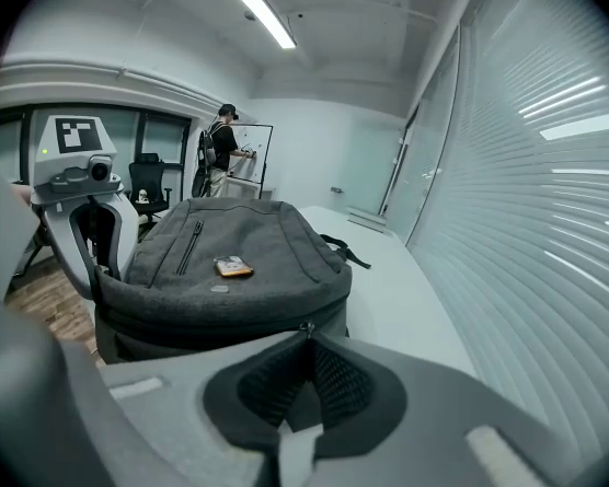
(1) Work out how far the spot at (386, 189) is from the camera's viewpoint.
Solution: 2472 mm
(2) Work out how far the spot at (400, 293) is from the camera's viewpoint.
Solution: 349 mm
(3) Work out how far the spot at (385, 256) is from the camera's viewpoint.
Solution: 558 mm
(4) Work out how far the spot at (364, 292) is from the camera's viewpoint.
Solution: 316 mm
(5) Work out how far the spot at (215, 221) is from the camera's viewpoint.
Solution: 345 mm
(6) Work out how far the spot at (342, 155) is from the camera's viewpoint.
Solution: 2597 mm
